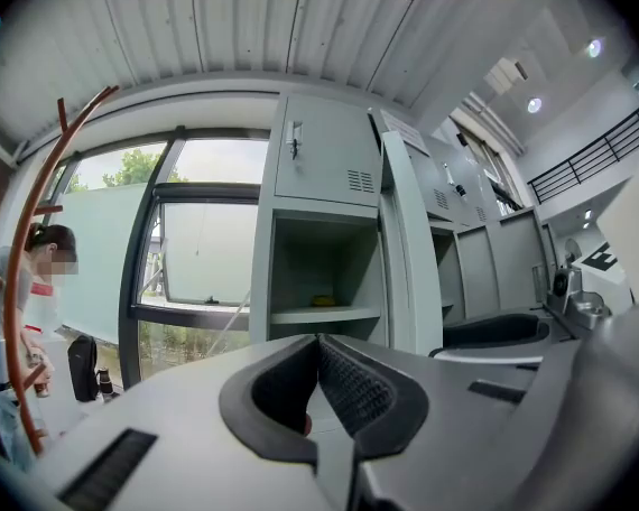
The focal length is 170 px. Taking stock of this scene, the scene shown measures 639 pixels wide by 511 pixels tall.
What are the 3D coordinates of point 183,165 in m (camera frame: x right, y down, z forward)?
(-1.168, -0.772, 1.104)

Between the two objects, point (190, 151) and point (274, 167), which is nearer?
point (274, 167)

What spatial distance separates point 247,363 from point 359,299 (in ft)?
1.585

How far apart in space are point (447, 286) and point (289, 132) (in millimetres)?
676

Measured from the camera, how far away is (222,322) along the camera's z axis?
3.019ft

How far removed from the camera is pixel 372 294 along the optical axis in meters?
0.440

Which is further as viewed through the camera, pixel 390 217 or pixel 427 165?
pixel 427 165

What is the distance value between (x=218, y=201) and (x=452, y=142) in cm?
277.2

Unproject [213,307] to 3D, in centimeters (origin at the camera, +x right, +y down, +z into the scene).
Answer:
(-79.5, 39.9, 112.7)

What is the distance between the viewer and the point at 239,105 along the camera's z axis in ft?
3.388

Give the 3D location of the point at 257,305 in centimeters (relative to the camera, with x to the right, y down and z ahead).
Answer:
(-10.9, 8.8, 28.2)

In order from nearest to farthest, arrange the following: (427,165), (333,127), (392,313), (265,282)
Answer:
(265,282)
(392,313)
(333,127)
(427,165)

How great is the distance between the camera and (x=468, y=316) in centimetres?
39.5

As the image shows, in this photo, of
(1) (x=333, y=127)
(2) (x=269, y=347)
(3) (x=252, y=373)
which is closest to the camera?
(3) (x=252, y=373)

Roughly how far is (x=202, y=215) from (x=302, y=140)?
3.659 feet

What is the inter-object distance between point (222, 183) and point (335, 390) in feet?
4.470

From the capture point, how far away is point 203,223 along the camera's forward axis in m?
1.121

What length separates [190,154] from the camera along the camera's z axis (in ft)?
3.723

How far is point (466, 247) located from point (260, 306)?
1.990 feet

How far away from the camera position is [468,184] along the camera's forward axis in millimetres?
571

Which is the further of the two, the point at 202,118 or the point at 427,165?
the point at 202,118

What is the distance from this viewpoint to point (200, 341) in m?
1.011

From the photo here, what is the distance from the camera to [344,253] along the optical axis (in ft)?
2.094
